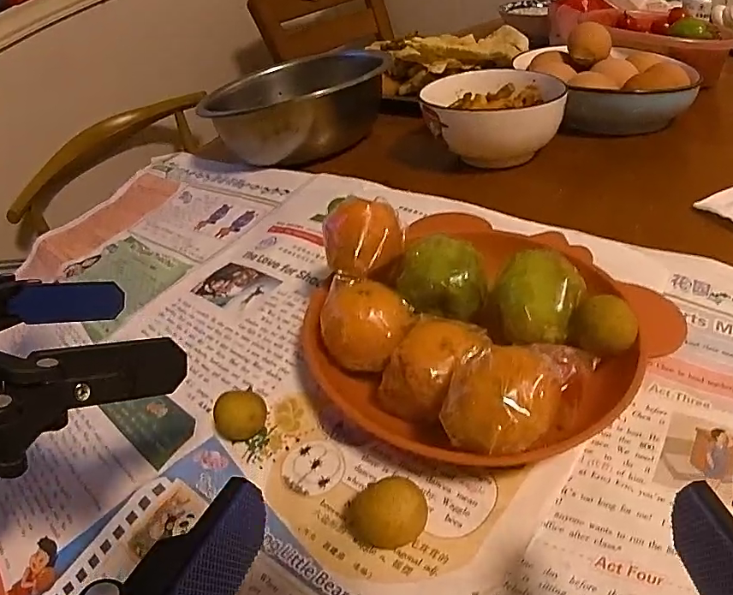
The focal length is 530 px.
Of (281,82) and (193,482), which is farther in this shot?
(281,82)

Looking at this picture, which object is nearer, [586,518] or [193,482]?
[586,518]

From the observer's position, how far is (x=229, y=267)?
1.128 feet

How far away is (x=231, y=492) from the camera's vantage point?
10.4 cm

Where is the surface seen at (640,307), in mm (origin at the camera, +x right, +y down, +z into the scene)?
(118, 3, 205)

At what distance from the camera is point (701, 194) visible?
31.7 centimetres

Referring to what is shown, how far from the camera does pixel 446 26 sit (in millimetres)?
1220

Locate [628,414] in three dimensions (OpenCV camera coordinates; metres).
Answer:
(0.107, 0.048, 0.194)

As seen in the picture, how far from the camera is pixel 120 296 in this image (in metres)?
0.24

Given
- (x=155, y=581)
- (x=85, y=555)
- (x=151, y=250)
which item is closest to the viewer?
(x=155, y=581)

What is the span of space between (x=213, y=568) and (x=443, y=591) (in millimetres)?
99

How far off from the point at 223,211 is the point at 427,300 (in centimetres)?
25.3

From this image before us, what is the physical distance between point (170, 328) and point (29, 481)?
127 mm

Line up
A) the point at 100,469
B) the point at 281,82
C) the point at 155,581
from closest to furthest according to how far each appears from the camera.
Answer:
the point at 155,581 → the point at 100,469 → the point at 281,82

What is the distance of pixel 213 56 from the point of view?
1182mm

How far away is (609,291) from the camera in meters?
0.22

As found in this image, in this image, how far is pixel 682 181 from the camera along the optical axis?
33.5 centimetres

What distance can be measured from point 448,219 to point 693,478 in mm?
188

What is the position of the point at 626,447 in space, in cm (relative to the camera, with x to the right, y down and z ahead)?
(10.1, 5.9, 18.2)

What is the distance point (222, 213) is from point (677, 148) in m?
0.39

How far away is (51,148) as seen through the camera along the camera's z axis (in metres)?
0.93

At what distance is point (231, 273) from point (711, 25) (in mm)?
596

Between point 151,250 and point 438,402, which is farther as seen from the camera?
point 151,250
